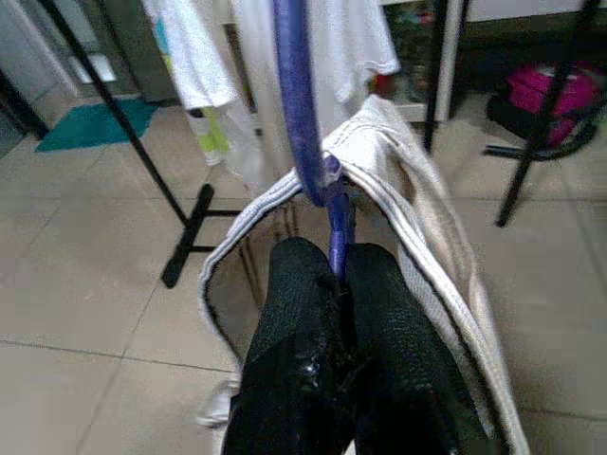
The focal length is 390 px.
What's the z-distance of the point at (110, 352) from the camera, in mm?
I'd say 919 millimeters.
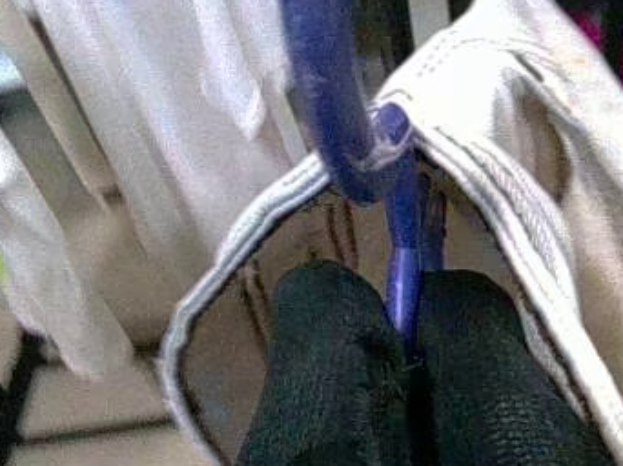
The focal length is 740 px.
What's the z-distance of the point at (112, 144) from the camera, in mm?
I'd say 837 millimeters.
